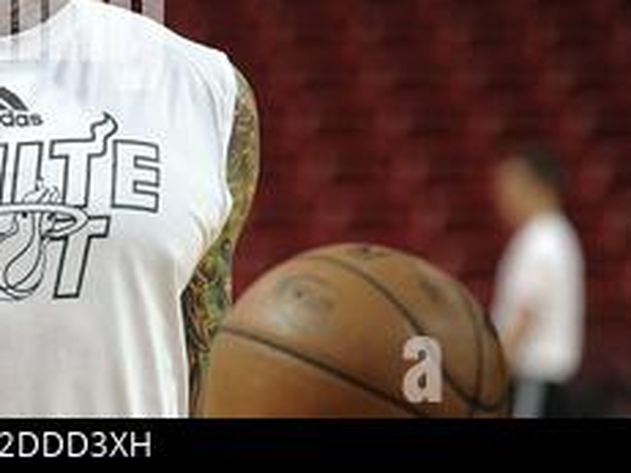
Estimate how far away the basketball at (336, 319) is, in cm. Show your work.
Edge pixels: (202, 382), (511, 378)
True size ≈ 35.5 cm
Apparent size = √((511 − 202)² + (382 − 378)²) = 309 px
Focal length ≈ 5160 px
Distance from the camera = focal length × true size ÷ apparent size = 5160 × 35.5 ÷ 309 = 592.8 cm
